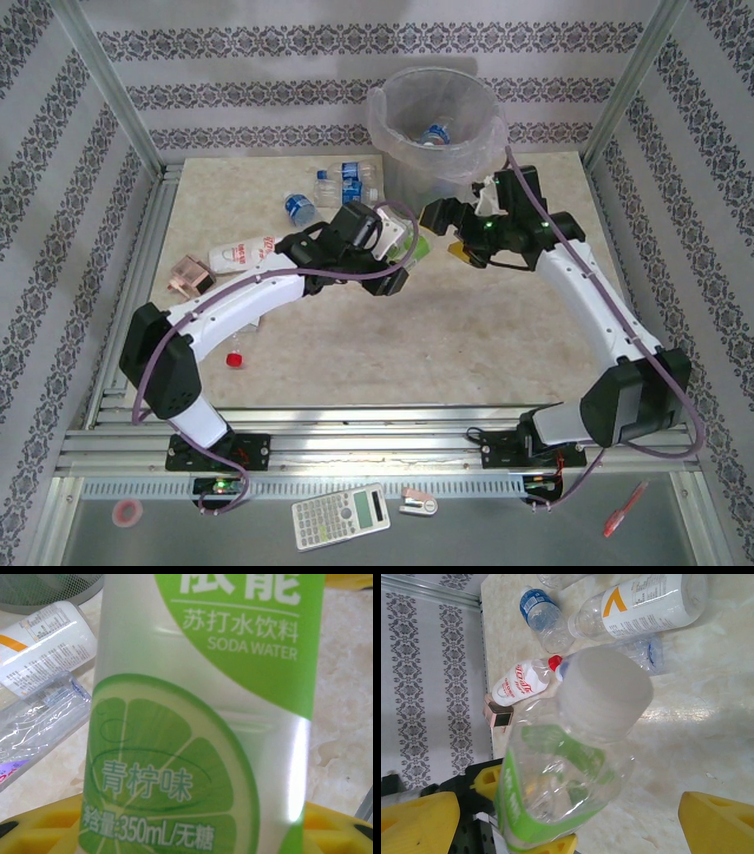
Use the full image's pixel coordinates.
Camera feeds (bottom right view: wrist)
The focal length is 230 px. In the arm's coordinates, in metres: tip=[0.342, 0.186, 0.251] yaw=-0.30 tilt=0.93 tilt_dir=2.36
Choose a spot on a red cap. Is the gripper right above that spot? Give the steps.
Red cap: at (555, 662)
Spot straight below the gripper: (735, 738)
Error right in the image ≈ -0.282 m
Error up in the image ≈ 0.113 m
Image right, in the arm's axes = (cos(yaw), sin(yaw)) = (cos(-0.30), sin(-0.30)) = (0.955, -0.296)
Image up, in the arm's axes = (-sin(yaw), cos(yaw)) = (0.296, 0.955)
Move = error right × image right + error up × image up = -0.282 × (0.955, -0.296) + 0.113 × (0.296, 0.955) = (-0.236, 0.191) m
Target = tip + move = (0.342, 0.186) + (-0.236, 0.191) = (0.106, 0.377) m
Length of the move = √((-0.236)² + 0.191²) = 0.304 m
Lined up (within 0.02 m)? 0.304 ≥ 0.02, so no
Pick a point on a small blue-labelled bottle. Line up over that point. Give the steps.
Small blue-labelled bottle: at (541, 615)
Spot straight below the gripper: (735, 738)
Error right in the image ≈ -0.288 m
Error up in the image ≈ 0.196 m
Image right, in the arm's axes = (cos(yaw), sin(yaw)) = (cos(-0.30), sin(-0.30)) = (0.955, -0.296)
Image up, in the arm's axes = (-sin(yaw), cos(yaw)) = (0.296, 0.955)
Move = error right × image right + error up × image up = -0.288 × (0.955, -0.296) + 0.196 × (0.296, 0.955) = (-0.217, 0.272) m
Target = tip + move = (0.342, 0.186) + (-0.217, 0.272) = (0.125, 0.458) m
Length of the move = √((-0.217)² + 0.272²) = 0.348 m
Lined up to begin with (within 0.02 m)? 0.348 ≥ 0.02, so no
